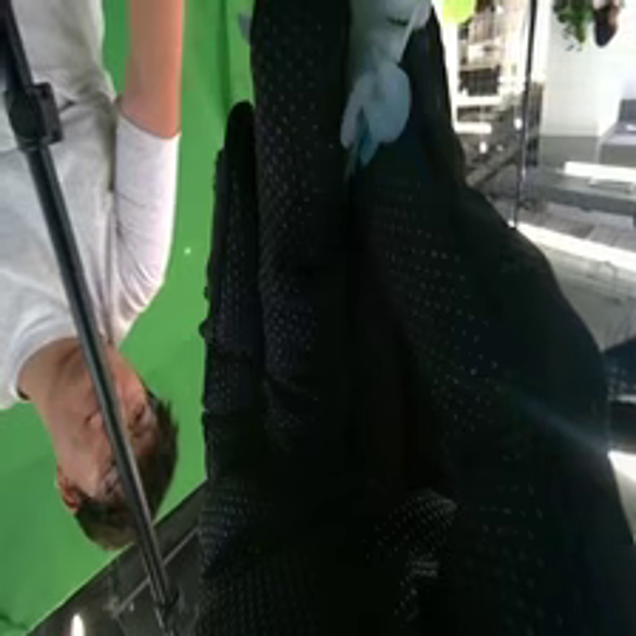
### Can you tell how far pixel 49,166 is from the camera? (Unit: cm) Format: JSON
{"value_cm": 32.1}

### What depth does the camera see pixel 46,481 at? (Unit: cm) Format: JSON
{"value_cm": 113.3}

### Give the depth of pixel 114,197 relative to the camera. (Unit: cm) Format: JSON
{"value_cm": 62.0}

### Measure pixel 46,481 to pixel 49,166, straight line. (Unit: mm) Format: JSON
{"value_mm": 1153}

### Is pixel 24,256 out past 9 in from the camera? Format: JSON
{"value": true}

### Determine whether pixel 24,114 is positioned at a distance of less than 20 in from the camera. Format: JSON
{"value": true}

